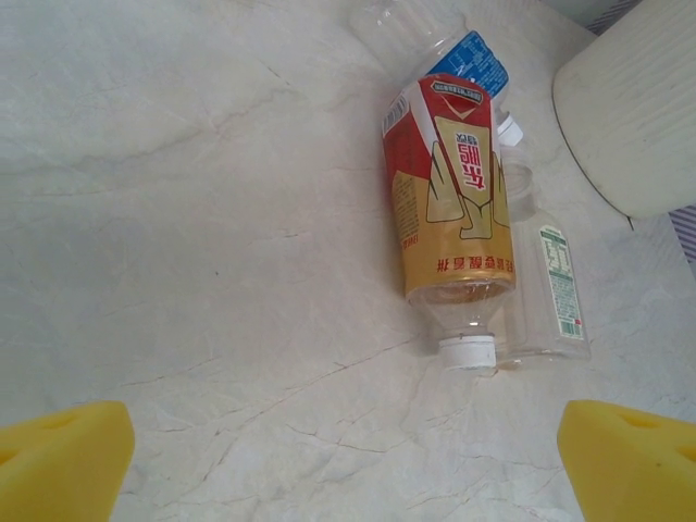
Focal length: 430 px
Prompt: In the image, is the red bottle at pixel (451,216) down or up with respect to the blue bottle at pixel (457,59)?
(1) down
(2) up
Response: 1

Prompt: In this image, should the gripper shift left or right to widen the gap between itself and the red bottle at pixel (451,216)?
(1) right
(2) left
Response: 2

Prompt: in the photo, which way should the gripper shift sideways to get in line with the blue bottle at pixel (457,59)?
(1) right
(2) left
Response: 1

